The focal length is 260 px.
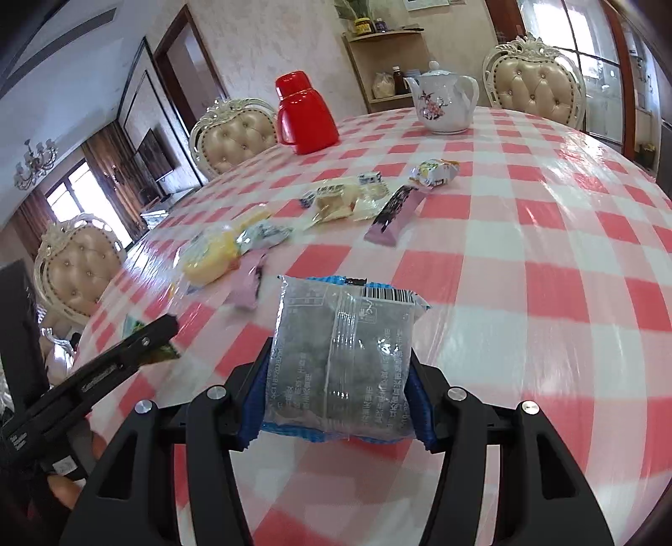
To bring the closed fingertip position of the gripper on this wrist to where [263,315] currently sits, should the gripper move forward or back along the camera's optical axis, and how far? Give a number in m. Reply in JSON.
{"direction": "forward", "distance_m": 0.100}

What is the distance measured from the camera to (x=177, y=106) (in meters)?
1.82

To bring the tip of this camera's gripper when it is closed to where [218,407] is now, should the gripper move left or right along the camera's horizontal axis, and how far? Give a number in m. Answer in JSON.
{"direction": "left", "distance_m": 0.037}

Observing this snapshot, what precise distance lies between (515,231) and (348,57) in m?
1.27

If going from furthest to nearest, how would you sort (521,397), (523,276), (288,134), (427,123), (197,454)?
1. (288,134)
2. (427,123)
3. (523,276)
4. (521,397)
5. (197,454)

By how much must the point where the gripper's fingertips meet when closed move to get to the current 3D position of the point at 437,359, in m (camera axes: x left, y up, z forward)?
(-0.062, -0.014, 0.021)

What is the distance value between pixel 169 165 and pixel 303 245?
11.948 feet

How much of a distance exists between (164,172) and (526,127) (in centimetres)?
417.5

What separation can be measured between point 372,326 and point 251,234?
24.9 cm

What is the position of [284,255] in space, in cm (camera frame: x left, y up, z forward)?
(6.1, 2.8, 29.4)

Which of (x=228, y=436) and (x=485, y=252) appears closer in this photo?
(x=228, y=436)

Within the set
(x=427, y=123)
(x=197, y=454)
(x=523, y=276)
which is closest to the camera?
(x=197, y=454)

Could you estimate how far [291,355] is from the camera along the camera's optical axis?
0.308 ft

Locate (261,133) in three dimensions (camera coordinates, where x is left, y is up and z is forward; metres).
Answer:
(0.419, 0.811, 1.233)

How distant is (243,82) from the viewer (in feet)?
4.21

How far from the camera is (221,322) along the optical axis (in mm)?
241

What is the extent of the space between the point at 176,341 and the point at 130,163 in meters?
5.46

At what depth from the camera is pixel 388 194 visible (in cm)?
29.3

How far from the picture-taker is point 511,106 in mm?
805

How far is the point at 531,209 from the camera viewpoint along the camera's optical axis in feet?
0.72

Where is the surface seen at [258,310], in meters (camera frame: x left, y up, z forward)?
(0.075, -0.030, 0.237)

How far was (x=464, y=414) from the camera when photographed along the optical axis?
0.06 metres

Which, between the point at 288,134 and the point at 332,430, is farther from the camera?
the point at 288,134

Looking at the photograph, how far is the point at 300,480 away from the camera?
0.12m

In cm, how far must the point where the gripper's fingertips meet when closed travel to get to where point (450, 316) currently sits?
8.8

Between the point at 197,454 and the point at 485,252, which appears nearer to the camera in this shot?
the point at 197,454

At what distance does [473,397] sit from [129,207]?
18.209 ft
